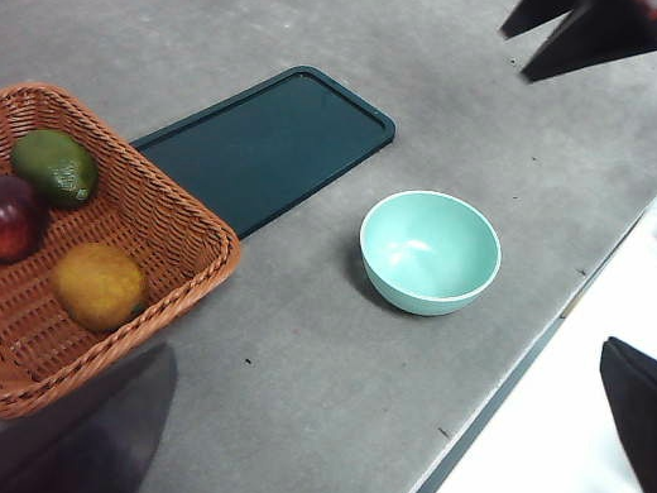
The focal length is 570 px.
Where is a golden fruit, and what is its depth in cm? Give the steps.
Position in the image: (56, 168)
Opposite edges: (23, 136), (90, 196)
Size in pixels = √((90 − 23)² + (196 − 136)²) = 90 px
True size ≈ 7.4 cm
Distance from the camera = focal length × true size / size in pixels = 570 × 7.4 / 90 = 46.9 cm
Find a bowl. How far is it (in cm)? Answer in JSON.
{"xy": [428, 249], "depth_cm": 53.4}
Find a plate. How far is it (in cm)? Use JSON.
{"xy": [268, 140], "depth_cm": 61.2}
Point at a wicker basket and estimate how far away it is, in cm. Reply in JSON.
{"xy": [167, 210], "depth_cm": 47.0}
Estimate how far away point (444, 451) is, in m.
0.421
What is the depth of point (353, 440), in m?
0.416
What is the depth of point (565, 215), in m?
0.605
